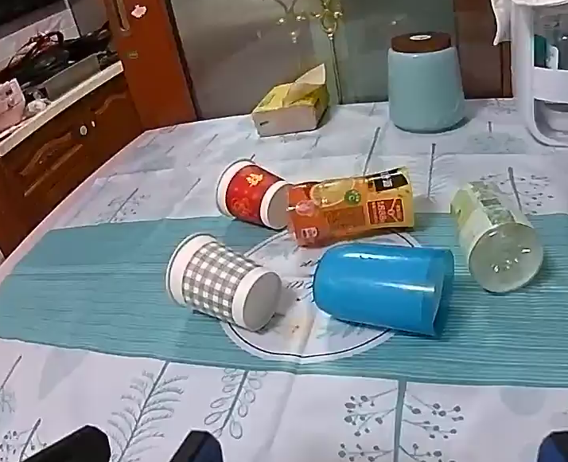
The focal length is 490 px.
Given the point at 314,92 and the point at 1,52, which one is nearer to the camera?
the point at 314,92

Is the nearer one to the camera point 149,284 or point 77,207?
point 149,284

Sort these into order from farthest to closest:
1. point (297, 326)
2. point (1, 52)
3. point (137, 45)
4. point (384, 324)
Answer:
point (1, 52) > point (137, 45) > point (297, 326) > point (384, 324)

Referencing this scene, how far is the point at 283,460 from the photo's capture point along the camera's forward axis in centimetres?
30.6

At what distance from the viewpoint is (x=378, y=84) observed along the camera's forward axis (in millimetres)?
865

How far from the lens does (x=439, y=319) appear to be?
1.242 ft

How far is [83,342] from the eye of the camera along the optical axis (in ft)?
1.548

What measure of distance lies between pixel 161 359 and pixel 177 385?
1.58 inches

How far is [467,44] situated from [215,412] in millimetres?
730

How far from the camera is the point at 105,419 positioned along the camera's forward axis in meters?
0.379

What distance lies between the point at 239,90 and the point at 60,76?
116.2cm

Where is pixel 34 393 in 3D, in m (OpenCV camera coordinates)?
(-0.259, 0.149, 0.426)

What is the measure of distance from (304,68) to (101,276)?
0.546 meters

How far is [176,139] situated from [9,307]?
44.9cm

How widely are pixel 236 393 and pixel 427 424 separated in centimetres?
15.2

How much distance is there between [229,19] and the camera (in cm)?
87.6

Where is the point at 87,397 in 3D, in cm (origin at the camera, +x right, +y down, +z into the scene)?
(-18.6, 14.2, 40.4)

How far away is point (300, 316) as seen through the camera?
422 mm

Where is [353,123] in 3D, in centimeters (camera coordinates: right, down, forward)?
(10.7, -17.5, 77.1)

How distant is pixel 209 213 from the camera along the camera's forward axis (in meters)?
0.622

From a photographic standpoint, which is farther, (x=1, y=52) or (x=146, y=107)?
(x=1, y=52)

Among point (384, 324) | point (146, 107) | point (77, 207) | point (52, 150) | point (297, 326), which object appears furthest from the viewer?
point (52, 150)

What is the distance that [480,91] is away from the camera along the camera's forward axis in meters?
0.804
